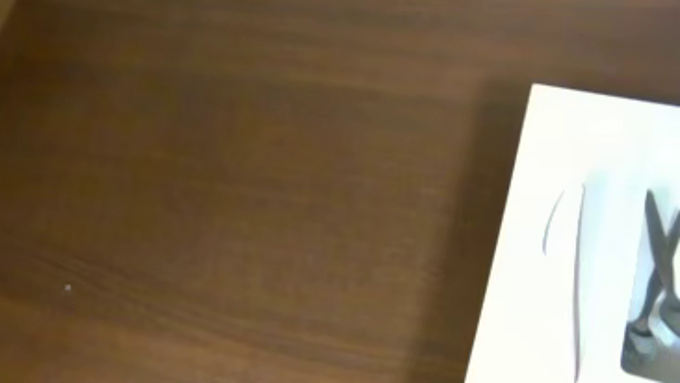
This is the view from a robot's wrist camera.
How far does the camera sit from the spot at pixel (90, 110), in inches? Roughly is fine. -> Approx. 25in.
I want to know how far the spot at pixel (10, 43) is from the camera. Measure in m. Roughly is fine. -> Approx. 0.69m.
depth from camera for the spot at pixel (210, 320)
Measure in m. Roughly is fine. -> Approx. 0.52m.
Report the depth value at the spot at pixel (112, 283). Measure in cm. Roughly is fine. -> Approx. 55cm.
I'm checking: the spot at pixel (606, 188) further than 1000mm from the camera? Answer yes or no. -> No.
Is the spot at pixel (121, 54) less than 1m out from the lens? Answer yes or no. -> Yes.
